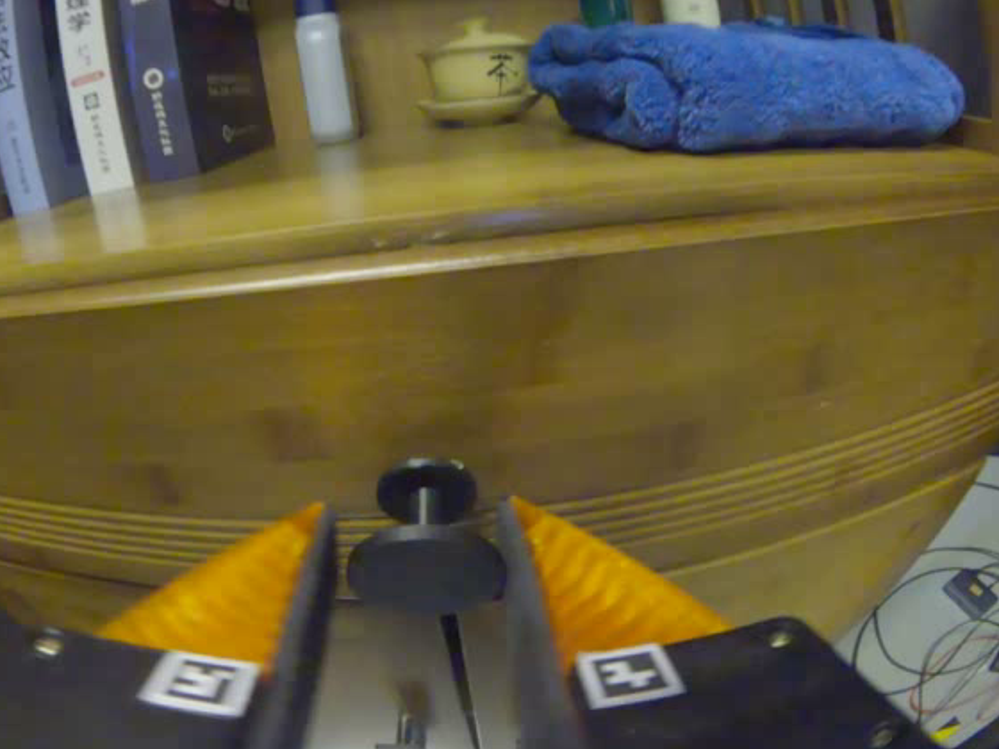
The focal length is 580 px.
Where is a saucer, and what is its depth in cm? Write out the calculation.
Location: (473, 109)
Opposite edges: (426, 115), (531, 104)
Apparent span = √((531 - 426)² + (115 - 104)²) = 106 px
Physical span ≈ 7.0 cm
Depth = focal length · physical span / apparent span = 580 · 7.0 / 106 = 38.3 cm
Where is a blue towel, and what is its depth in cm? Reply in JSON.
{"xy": [680, 86], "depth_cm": 17.1}
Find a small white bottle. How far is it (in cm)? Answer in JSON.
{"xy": [330, 113], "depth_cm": 37.6}
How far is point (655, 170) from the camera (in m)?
0.166
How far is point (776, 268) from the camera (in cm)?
13.5
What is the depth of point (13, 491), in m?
0.175
